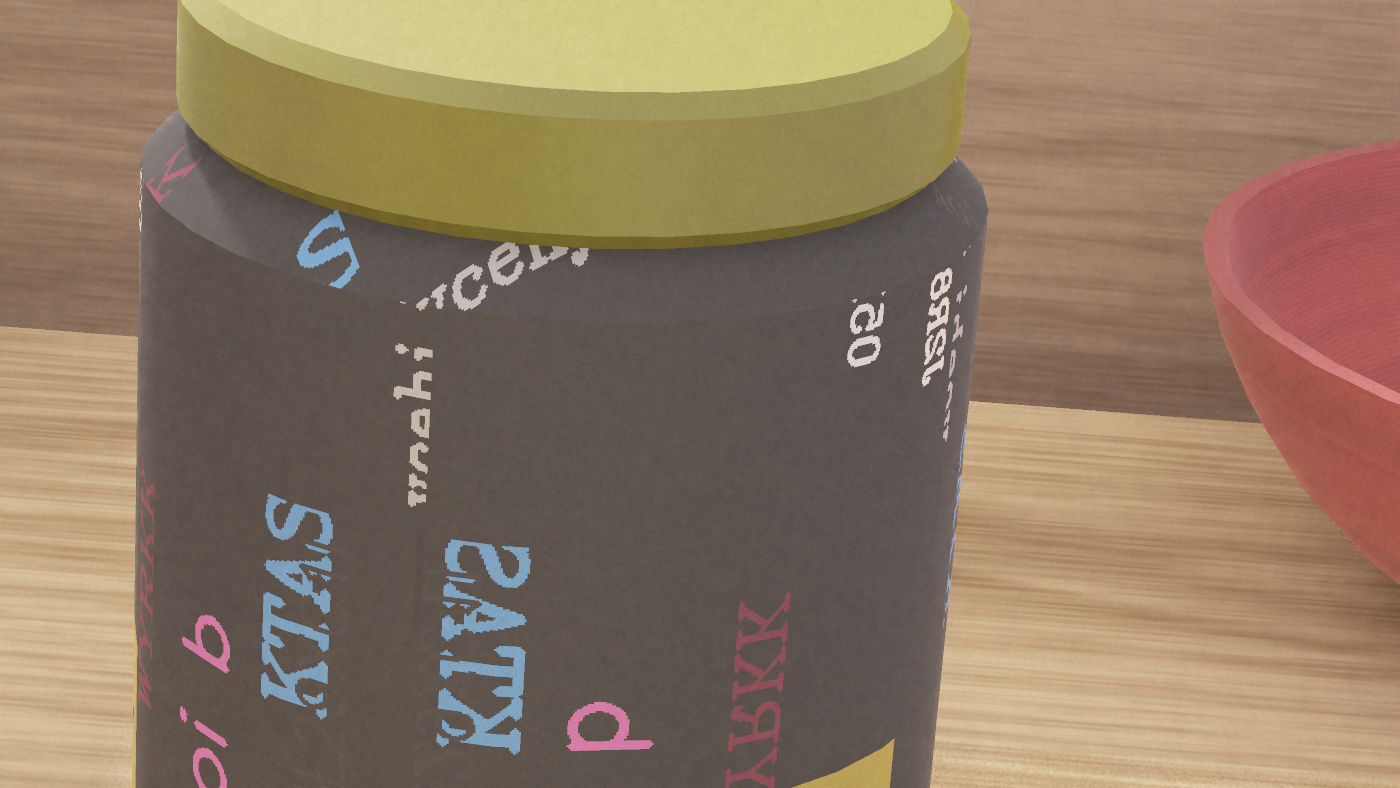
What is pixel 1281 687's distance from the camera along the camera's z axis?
47.8 cm

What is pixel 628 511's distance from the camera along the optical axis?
0.34 m

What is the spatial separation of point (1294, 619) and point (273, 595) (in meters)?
0.19

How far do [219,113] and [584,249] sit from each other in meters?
0.04

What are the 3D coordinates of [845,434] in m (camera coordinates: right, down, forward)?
(0.014, 0.004, 0.352)

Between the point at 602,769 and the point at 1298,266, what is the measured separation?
0.672ft

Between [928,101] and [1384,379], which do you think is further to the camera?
[1384,379]

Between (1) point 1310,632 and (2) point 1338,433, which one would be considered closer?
(2) point 1338,433

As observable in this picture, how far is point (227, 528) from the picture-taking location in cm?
35.7

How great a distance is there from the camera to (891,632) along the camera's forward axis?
1.206ft

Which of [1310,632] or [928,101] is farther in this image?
[1310,632]

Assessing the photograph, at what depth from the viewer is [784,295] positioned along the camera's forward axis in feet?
1.12

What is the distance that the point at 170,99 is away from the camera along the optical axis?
573 millimetres

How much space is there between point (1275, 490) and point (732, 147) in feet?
0.72

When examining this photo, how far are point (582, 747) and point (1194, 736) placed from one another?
13.2cm

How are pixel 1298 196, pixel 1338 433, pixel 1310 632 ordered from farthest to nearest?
pixel 1298 196 > pixel 1310 632 > pixel 1338 433

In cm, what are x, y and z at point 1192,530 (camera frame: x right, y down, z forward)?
(6.9, 1.9, 52.3)

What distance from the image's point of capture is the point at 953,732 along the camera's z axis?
0.46 meters

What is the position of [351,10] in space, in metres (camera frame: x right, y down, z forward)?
(-0.033, -0.036, 0.353)

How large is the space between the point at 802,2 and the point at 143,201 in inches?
2.64

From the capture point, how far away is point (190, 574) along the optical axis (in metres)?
0.36

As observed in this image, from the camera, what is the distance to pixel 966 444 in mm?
547

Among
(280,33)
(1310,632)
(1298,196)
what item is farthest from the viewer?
(1298,196)
